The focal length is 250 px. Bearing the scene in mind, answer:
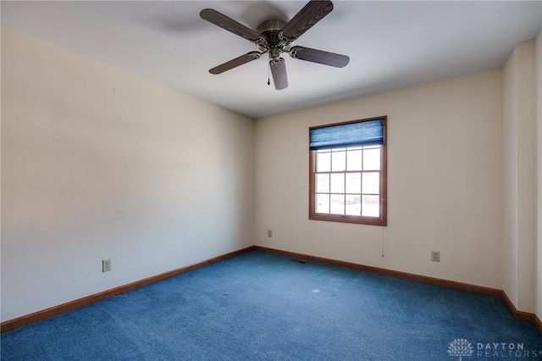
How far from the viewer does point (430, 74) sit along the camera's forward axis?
9.42 feet

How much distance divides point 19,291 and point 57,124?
59.6 inches

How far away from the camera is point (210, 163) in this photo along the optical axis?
3.93 meters

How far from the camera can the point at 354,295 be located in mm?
2734

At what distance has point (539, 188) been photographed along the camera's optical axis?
2127 millimetres

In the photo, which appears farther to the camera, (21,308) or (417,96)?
(417,96)

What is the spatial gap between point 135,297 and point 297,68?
3091 millimetres

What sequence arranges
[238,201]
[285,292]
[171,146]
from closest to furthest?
1. [285,292]
2. [171,146]
3. [238,201]

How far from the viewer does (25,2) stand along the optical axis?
71.1 inches

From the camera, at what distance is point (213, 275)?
3322mm

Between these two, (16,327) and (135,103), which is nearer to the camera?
(16,327)

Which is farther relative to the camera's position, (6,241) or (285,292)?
(285,292)

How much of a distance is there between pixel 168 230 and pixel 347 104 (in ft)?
10.3

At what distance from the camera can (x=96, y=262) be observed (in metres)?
2.60

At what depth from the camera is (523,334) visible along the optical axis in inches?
79.2

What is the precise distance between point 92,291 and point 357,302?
109 inches

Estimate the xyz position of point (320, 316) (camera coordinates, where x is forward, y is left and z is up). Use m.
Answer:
(2.30, -0.46, -1.27)

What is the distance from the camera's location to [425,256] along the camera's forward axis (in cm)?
312

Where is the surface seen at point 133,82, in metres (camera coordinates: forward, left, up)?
(2.93, 1.64, 1.16)

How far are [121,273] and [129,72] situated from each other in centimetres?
231

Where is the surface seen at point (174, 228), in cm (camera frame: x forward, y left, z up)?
(339, 132, -66)

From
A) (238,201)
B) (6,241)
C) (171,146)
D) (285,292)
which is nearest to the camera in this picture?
(6,241)

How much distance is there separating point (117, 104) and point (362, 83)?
296 cm
